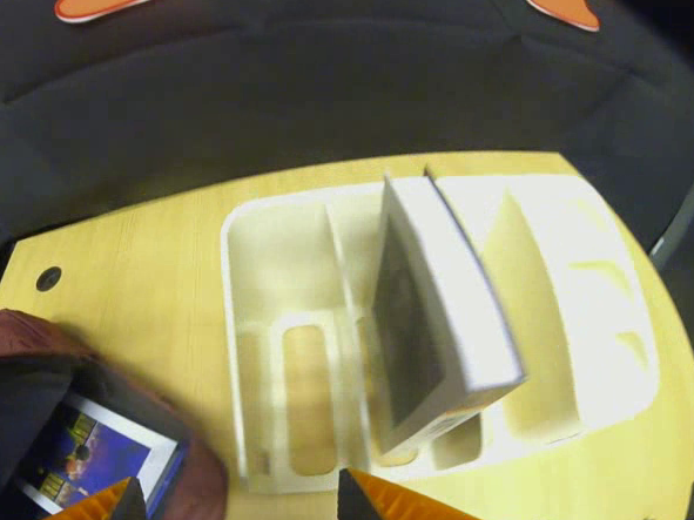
What's the depth of the shelf at column 289, row 410 in this frame? Reply in plain English. Approximately 13.9 inches.
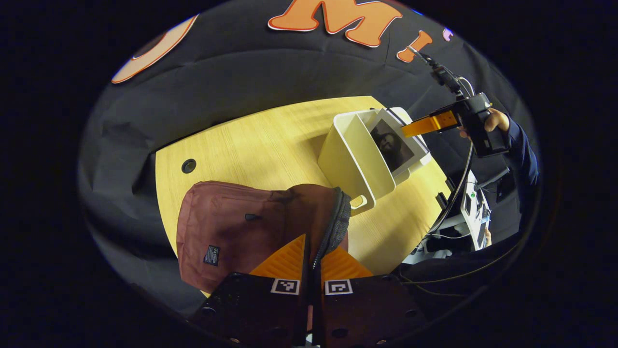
What's the depth of point column 370, row 212 in this frame? Reply in plain English. Approximately 17.9 inches.
